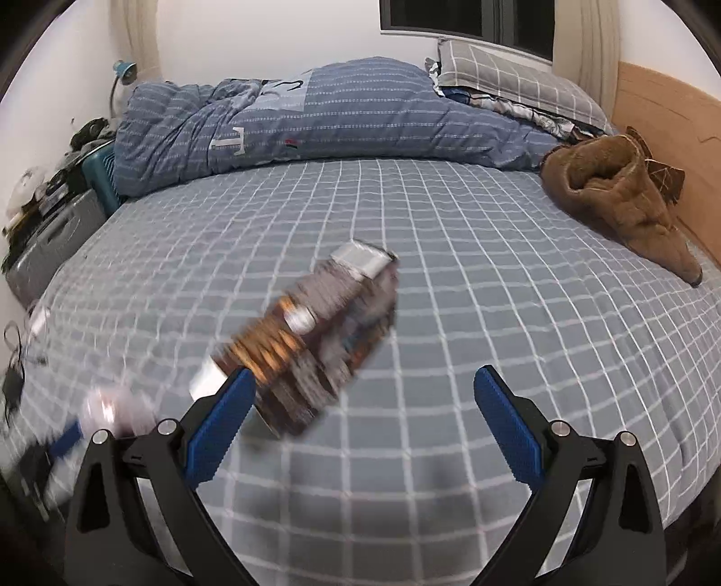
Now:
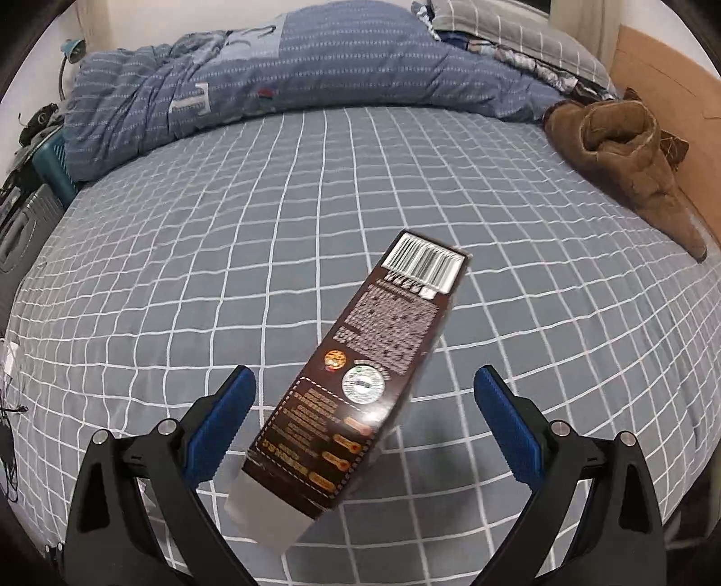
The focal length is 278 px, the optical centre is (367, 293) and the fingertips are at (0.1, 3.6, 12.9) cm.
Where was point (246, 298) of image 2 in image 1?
[253, 296]
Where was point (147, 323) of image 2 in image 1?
[173, 308]
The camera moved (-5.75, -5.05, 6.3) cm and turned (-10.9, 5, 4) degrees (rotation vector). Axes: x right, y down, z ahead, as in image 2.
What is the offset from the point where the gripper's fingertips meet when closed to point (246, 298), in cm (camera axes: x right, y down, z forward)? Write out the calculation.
In image 1: (253, 296)
Lens distortion: small
Corrected for the turn = (253, 296) rotated by (10.9, -5, -4) degrees = (220, 251)
Shift in y = 251 - 298 = -47 px
Pixels from centre = 251 - 293 = -42 px
Depth = (focal length * move down - pixels from centre * move ahead) / shift = (278 * (-5.05) - (-42) * 6.3) / (-47) = (-1403.9 - (-264.6)) / (-47) = -1139.3 / (-47) = 24.2 cm
Right of the camera: about -11.3 cm
Down from the camera: about 0.4 cm
From the fingertips = (right, down, depth) - fingertips = (-11.3, 0.4, 24.2) - (0.1, 3.6, 12.9) = (-11.4, -3.2, 11.3) cm
Between the fingers? no
